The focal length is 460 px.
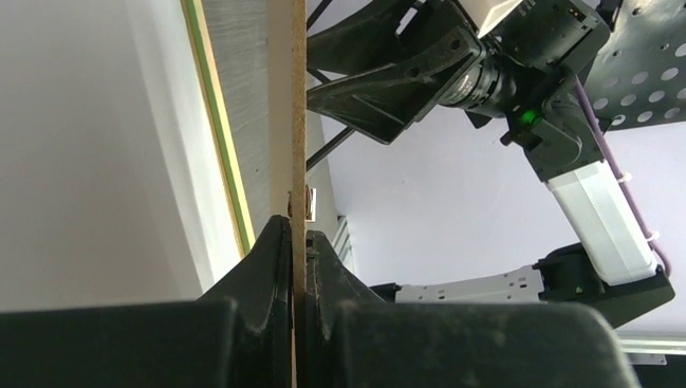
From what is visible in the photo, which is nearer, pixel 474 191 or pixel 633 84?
pixel 633 84

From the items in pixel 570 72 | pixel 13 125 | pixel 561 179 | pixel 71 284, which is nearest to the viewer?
pixel 13 125

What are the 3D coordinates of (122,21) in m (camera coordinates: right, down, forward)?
(-0.171, -0.133, 0.336)

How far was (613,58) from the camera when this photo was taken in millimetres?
674

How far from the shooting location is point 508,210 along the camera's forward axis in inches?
36.86

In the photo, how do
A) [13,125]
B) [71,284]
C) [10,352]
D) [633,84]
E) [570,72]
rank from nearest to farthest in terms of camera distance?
[10,352], [13,125], [71,284], [570,72], [633,84]

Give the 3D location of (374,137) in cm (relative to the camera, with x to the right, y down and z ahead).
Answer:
(2.4, -4.4, 35.8)

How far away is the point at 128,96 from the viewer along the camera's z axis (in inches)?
13.42

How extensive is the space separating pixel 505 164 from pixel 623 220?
0.449 meters

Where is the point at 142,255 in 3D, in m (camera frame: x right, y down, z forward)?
(-0.157, 0.048, 0.348)

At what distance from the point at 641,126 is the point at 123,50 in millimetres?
816

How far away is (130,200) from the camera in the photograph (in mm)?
338

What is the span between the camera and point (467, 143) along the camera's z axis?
893 mm

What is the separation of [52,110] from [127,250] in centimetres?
11.4

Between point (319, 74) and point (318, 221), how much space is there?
46.6 centimetres

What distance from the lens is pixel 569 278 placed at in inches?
22.19

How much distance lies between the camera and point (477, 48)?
0.999 feet

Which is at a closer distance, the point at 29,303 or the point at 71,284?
the point at 29,303

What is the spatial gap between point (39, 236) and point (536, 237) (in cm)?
89.6

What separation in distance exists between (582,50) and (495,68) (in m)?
0.068

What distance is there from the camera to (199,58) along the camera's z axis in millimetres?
435

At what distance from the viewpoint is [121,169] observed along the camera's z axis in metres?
0.329

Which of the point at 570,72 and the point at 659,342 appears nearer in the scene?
the point at 570,72
